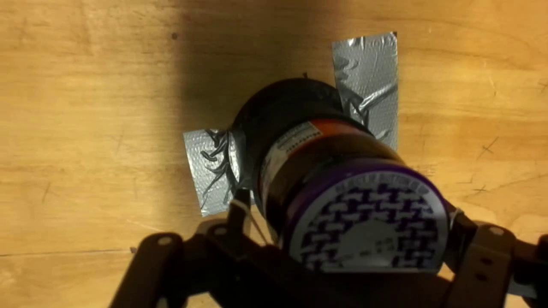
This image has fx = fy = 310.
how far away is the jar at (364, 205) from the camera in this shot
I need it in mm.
117 mm.

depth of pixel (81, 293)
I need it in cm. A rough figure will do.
Estimated at 26 cm.

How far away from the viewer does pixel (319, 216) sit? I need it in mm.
The camera is 116 mm from pixel (319, 216).

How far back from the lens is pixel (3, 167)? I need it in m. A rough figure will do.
About 0.22 m.

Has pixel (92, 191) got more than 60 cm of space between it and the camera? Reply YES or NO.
NO

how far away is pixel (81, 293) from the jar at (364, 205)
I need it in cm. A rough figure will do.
Roughly 26 cm.

